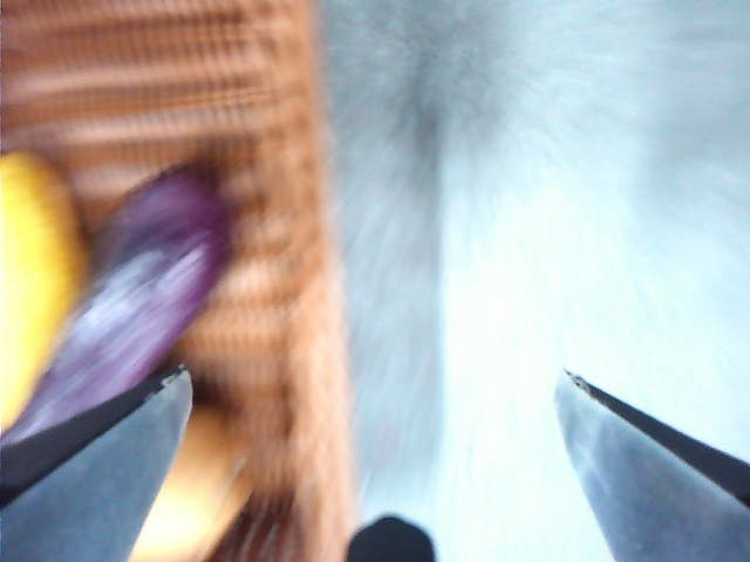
Prompt: In the wrist camera, up or down from the end effector centerline, how far is the purple eggplant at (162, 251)?
(A) 0.020m up
(B) 0.020m down
Response: A

Prompt: Going 0.056m along the direction the fingers point: short of the purple eggplant still?
(A) No
(B) Yes
Response: A

Prompt: From the jaws, how far left or right is the yellow corn cob at (42, 260)?
(A) 0.123m left
(B) 0.123m right
Response: A

Prompt: Where does the yellow corn cob at (42, 260) lie vertically with respect to the gripper's line of approach, according to the wrist camera?
Response: 0.009m up.

Prompt: Tell me the sideways distance I'd have to cover to line up with the purple eggplant.
(A) 0.070m left
(B) 0.070m right
Response: A

